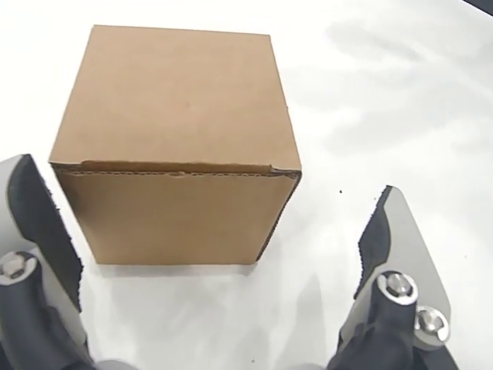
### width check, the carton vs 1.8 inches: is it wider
Yes

